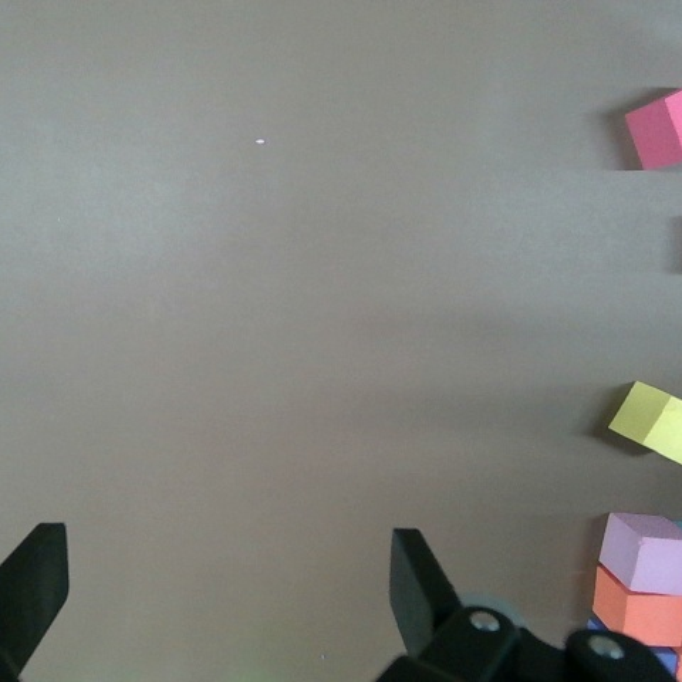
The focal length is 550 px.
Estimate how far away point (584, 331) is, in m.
0.60
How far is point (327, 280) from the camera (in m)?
0.60
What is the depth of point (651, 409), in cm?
56.4
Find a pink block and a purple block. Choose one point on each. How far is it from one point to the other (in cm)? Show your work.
Pink block: at (674, 128), depth ≈ 50.4 cm
Purple block: at (648, 553), depth ≈ 57.6 cm
Offset across the image ≈ 42.1 cm
Depth offset = 57.6 - 50.4 = 7.2 cm
Total distance = √(offset across the image² + depth offset²) = √(42.1² + 7.2²) = 42.7 cm
